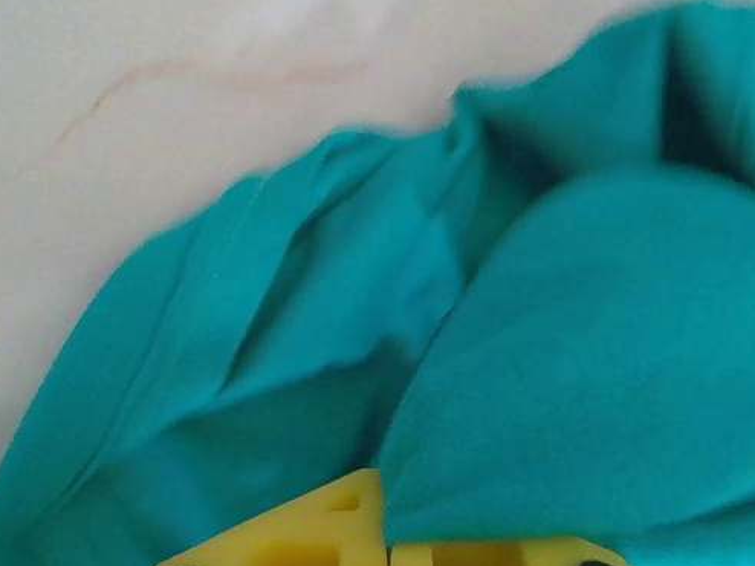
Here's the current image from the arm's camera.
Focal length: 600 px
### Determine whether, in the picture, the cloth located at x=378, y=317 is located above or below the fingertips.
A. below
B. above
B.

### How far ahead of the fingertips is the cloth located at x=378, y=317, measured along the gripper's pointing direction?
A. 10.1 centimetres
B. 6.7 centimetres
B.

